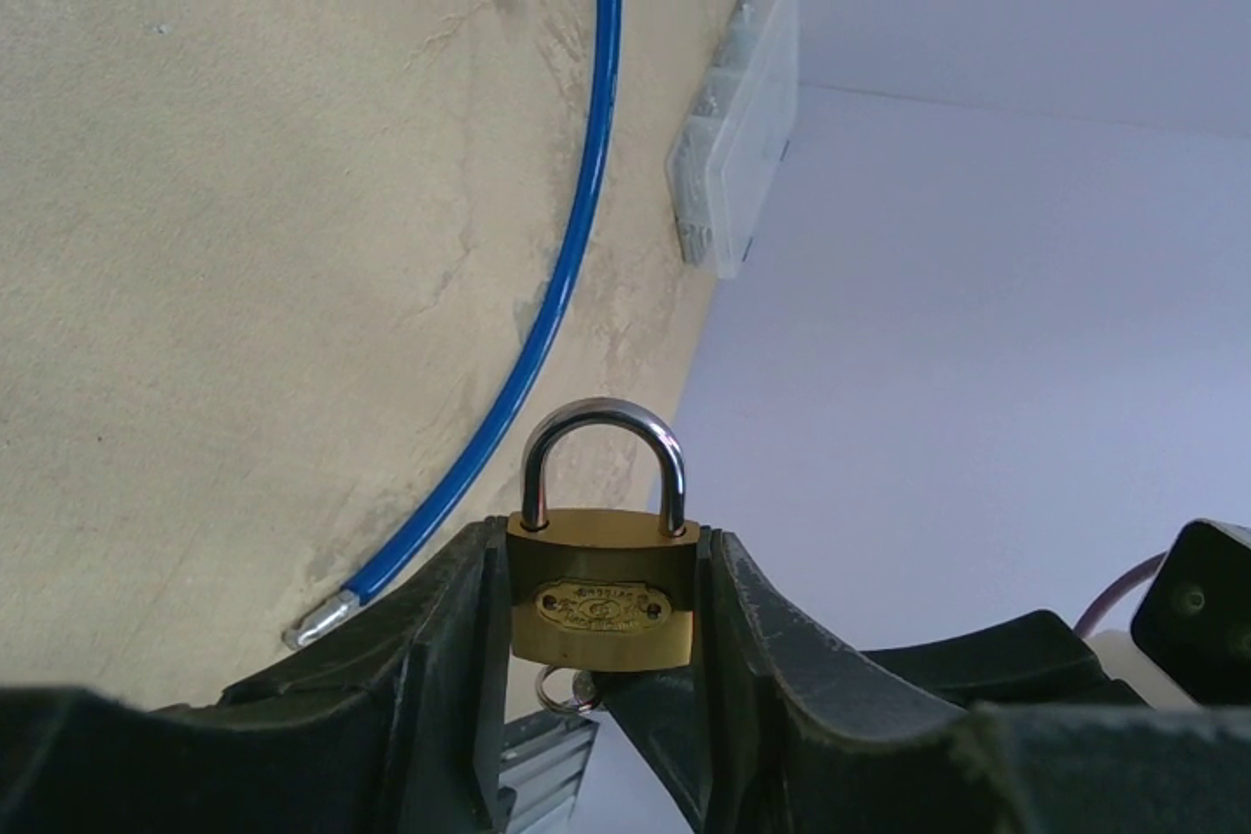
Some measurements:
1. Can you estimate how wide the small brass padlock actually is in metres? Answer in a sentence.
My estimate is 0.034 m.
2. how far away is the small brass padlock from the camera in this shot
I need it in metres. Answer in a sentence.
The depth is 0.132 m.
3. how far away is the steel shackle from the camera in this shot
I need it in metres. Tell me briefly.
Depth: 0.131 m.
